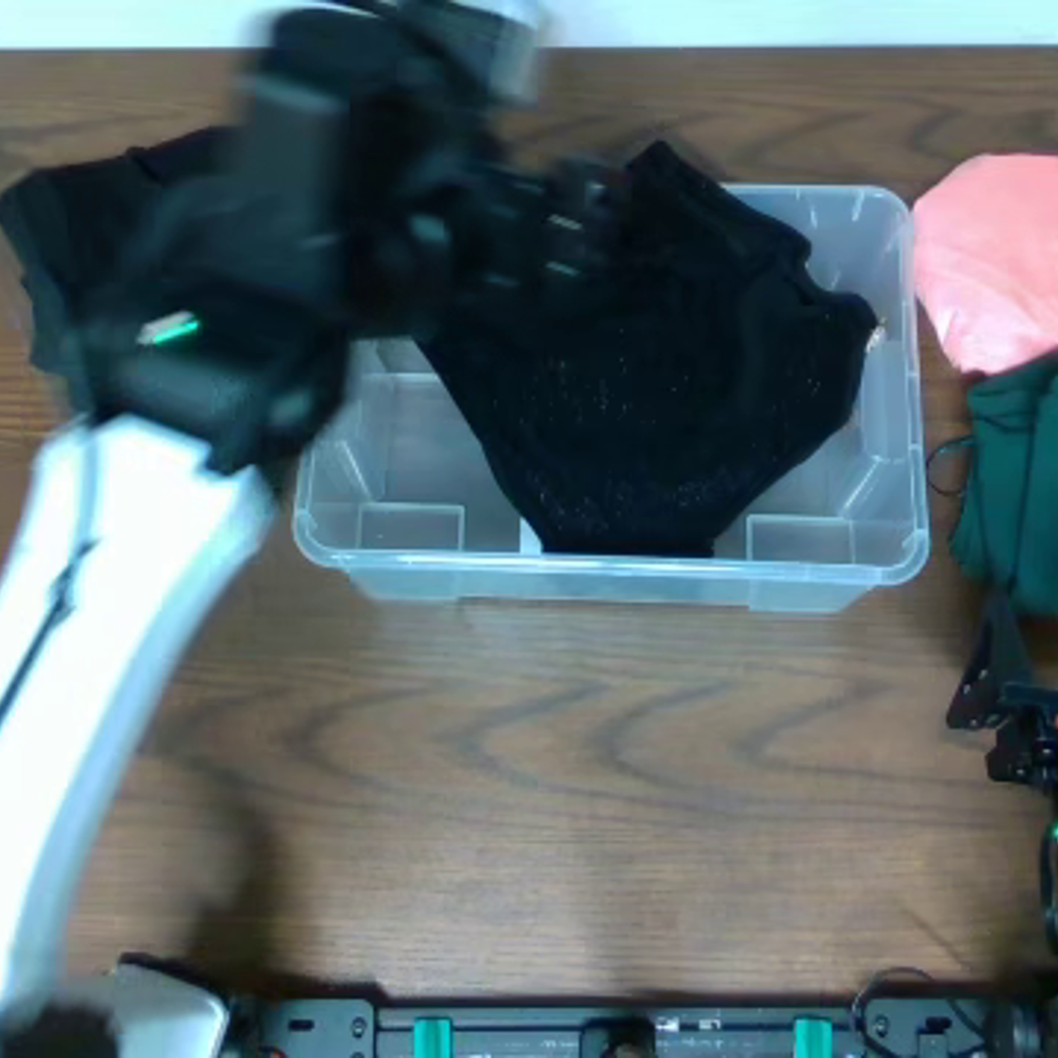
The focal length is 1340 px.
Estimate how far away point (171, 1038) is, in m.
0.629
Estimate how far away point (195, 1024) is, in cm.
65.2
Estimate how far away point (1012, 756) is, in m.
0.709
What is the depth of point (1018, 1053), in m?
0.703
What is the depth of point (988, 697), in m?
0.699
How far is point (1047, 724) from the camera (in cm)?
68.7
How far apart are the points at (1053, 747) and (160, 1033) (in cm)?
46.2
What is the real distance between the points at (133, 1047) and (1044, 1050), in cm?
45.8
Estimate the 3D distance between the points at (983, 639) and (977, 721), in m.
0.054
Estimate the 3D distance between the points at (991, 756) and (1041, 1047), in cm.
15.1
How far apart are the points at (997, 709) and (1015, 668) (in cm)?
2.5
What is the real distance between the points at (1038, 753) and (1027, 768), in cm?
2.1
